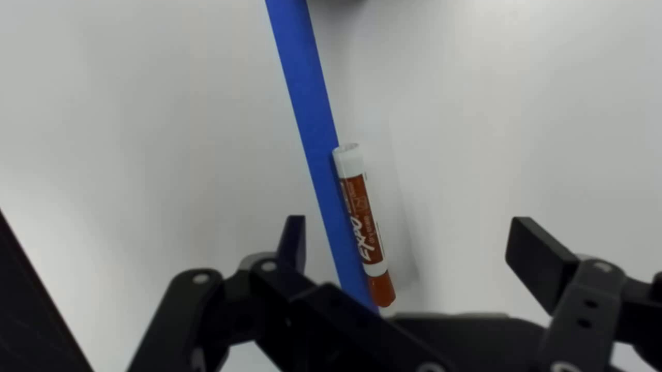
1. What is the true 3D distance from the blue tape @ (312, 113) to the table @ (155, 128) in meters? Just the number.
0.106
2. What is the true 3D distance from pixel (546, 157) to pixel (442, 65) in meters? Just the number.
0.090
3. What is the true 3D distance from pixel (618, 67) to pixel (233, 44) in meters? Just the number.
0.228
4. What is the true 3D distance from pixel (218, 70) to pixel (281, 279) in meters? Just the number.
0.173
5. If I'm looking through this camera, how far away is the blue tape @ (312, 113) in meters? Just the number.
0.243
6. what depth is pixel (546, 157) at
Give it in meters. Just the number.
0.242
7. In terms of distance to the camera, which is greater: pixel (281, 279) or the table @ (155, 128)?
table @ (155, 128)
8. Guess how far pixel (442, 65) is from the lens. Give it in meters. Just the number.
0.228
